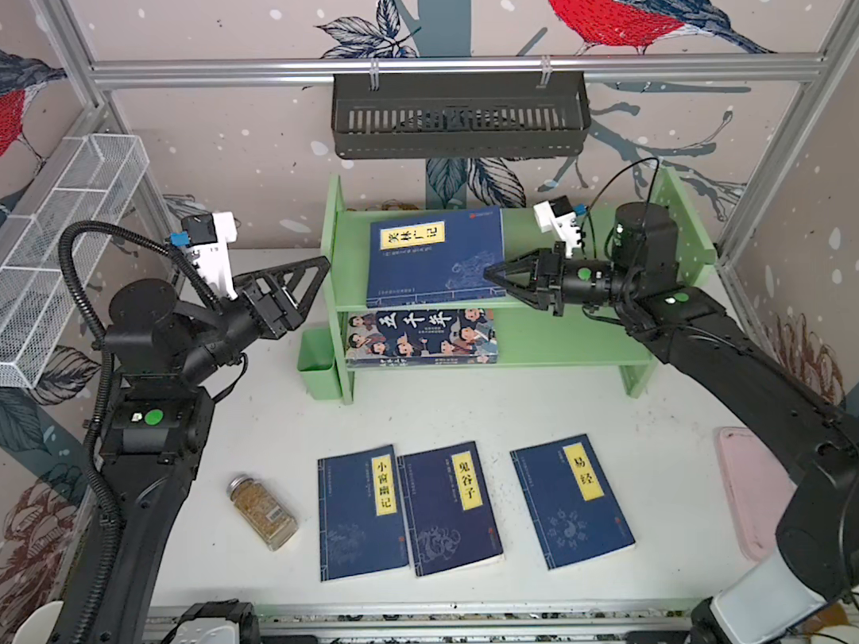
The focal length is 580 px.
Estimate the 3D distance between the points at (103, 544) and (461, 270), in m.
0.49
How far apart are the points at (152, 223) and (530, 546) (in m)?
0.94
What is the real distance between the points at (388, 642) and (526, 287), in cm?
51.1
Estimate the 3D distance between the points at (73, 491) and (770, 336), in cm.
127.2
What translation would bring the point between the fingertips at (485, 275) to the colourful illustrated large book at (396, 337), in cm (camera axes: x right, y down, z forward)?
-12.2, 8.9, 15.5
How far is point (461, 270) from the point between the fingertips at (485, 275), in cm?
3.3
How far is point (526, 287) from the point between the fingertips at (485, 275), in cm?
6.5
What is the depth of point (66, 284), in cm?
46.8
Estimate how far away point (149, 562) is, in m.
0.46
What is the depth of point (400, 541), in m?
0.83
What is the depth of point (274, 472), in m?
0.92
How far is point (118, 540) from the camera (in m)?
0.44
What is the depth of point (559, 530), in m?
0.85
